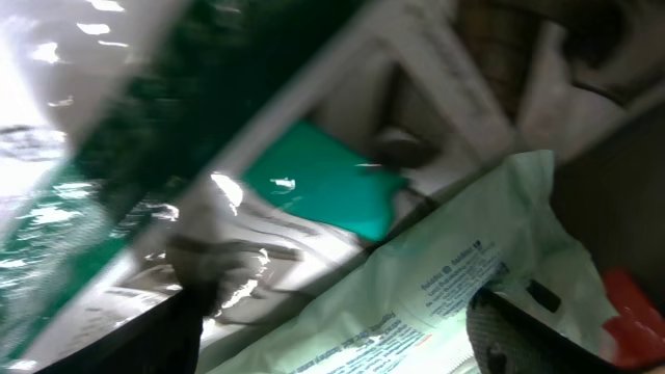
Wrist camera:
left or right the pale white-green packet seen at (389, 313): right
